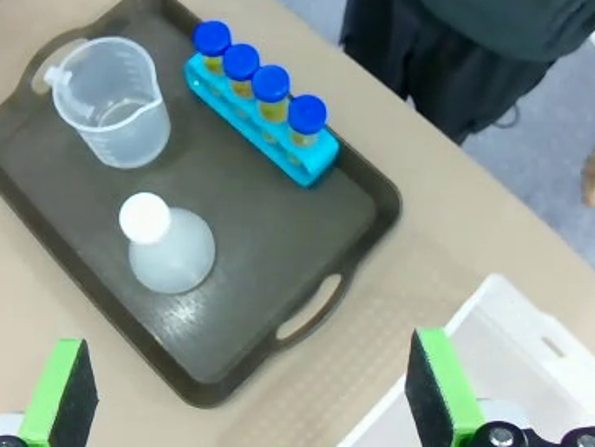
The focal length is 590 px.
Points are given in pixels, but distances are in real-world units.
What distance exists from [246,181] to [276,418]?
235mm

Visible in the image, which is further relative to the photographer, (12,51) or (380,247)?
(12,51)

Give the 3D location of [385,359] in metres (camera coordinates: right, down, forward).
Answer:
(0.086, 0.132, 0.562)

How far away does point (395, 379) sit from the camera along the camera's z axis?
557 mm

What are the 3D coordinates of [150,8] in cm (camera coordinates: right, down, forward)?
(-16.8, -24.8, 64.1)

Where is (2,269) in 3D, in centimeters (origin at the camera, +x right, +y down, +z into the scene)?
(-30.6, 5.3, 56.5)

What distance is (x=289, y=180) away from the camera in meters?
0.60

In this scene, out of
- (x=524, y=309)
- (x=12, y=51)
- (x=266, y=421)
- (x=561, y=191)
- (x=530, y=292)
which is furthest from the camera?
(x=561, y=191)

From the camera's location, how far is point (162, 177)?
23.35 inches

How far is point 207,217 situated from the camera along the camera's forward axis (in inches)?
23.03

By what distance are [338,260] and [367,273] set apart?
32 mm

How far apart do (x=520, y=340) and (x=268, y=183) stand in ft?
0.97

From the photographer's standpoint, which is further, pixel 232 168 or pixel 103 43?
pixel 232 168

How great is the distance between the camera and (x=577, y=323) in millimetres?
576

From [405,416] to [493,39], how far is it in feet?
1.40

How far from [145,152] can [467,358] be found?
37.2cm

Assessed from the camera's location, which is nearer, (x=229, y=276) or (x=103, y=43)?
(x=103, y=43)

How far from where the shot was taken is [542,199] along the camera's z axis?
1557mm

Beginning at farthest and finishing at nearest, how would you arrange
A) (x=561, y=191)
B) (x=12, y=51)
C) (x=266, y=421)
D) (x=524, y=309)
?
(x=561, y=191) > (x=12, y=51) > (x=266, y=421) > (x=524, y=309)

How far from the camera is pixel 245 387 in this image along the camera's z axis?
0.53 metres

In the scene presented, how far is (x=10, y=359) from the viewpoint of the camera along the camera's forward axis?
54.3 cm

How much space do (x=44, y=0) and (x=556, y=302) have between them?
0.69m

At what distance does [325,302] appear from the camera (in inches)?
22.27
